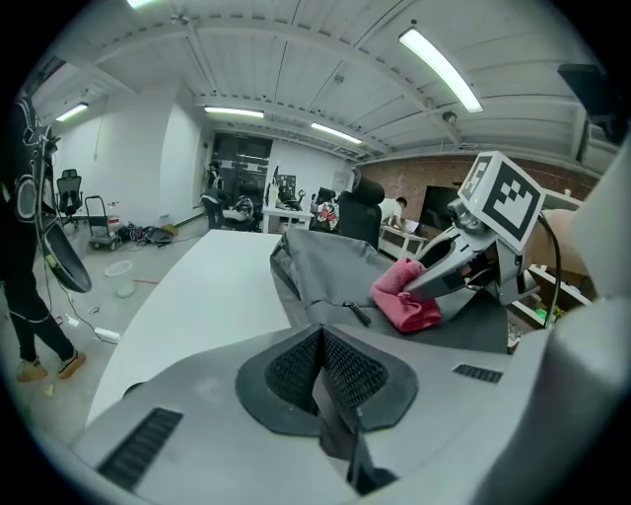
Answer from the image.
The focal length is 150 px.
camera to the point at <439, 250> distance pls Approx. 0.2 metres.
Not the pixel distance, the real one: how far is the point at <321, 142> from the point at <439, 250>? Approx. 5.2 metres.
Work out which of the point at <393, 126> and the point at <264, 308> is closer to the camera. The point at <264, 308>.
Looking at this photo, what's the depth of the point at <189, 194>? Approx. 2.8 metres.
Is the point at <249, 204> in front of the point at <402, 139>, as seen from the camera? Yep.
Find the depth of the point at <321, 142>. Approx. 4.1 metres.
